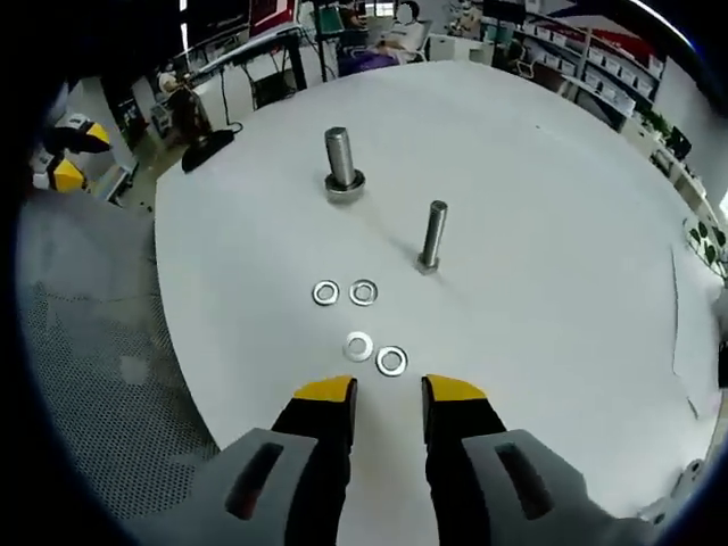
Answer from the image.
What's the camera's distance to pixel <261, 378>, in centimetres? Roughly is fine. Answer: 14 centimetres
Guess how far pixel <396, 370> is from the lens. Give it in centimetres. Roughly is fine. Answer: 14 centimetres
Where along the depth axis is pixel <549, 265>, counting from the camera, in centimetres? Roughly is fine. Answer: 17 centimetres
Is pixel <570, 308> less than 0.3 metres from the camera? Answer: Yes
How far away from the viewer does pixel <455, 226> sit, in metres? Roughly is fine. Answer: 0.19 metres
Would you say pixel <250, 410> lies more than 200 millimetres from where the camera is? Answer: No
